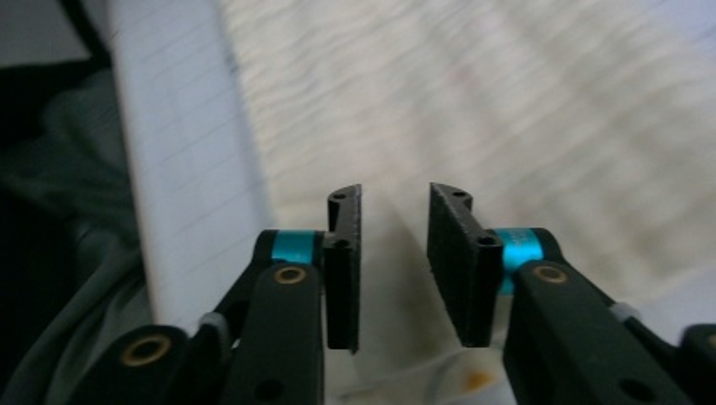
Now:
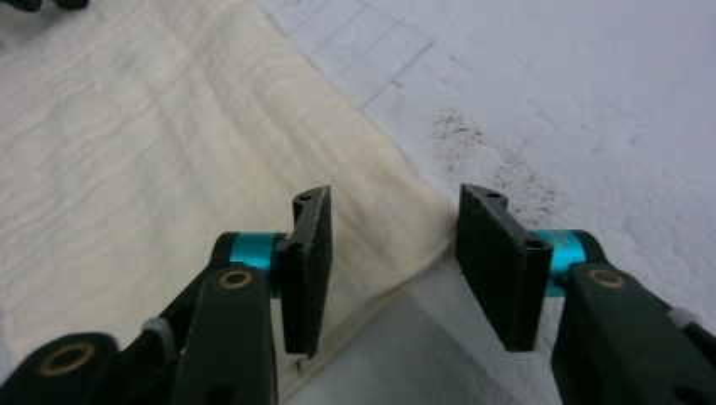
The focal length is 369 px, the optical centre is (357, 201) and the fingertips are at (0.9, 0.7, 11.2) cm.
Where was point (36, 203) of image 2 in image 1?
[288, 83]
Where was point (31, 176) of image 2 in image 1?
[278, 57]
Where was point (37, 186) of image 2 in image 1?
[287, 67]
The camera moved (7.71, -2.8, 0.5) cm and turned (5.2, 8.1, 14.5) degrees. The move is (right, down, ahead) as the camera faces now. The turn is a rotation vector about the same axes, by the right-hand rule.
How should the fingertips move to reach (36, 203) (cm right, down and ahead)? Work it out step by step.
Match in image 1: (288, 83)
Lens distortion: small
Corrected for the turn = (288, 83) rotated by (-5.2, -8.1, -14.5) degrees = (211, 142)
Parallax in x = 211 − 36 = 175 px
Pixels from centre = 211 − 357 = -146 px
Depth = (focal length × move right − pixels from centre × move ahead) ÷ parallax = (369 × 7.71 − (-146) × 0.5) ÷ 175 = (2844.99 − (-73)) ÷ 175 = 2917.99 ÷ 175 = 16.7 cm
Right of the camera ≈ -14.7 cm
Down from the camera ≈ 0.1 cm
Offset = (right, down, depth) − fingertips = (-14.7, 0.1, 16.7) − (0.9, 0.7, 11.2) = (-15.6, -0.6, 5.5) cm
Between the fingers? no
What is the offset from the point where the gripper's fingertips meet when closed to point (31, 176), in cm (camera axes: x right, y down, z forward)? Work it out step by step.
Match in image 1: (278, 57)
Lens distortion: small
Corrected for the turn = (278, 57) rotated by (-5.2, -8.1, -14.5) degrees = (194, 119)
Parallax in x = 194 − 31 = 163 px
Pixels from centre = 194 − 357 = -163 px
Depth = (focal length × move right − pixels from centre × move ahead) ÷ parallax = (369 × 7.71 − (-163) × 0.5) ÷ 163 = (2844.99 − (-81.5)) ÷ 163 = 2926.49 ÷ 163 = 18.0 cm
Right of the camera ≈ -16.1 cm
Down from the camera ≈ -1.3 cm
Offset = (right, down, depth) − fingertips = (-16.1, -1.3, 18.0) − (0.9, 0.7, 11.2) = (-17.0, -2.0, 6.8) cm
Between the fingers? no
